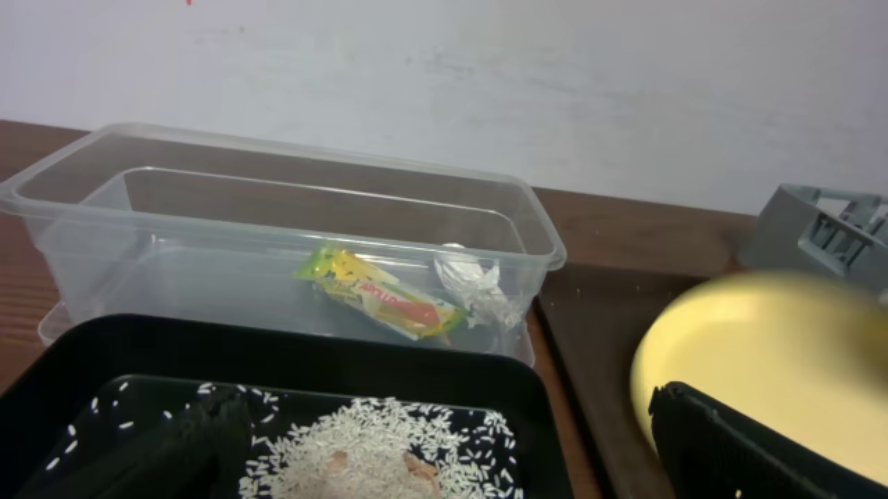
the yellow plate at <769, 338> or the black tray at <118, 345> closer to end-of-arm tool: black tray
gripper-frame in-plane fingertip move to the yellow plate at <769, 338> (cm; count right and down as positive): 24.6, 13.9
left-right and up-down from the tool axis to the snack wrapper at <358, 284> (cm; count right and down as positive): -5.3, 6.5
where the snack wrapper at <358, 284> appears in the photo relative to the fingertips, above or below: above
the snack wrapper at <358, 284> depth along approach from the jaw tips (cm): 16.3
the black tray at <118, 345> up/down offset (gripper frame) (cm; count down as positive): 9.0
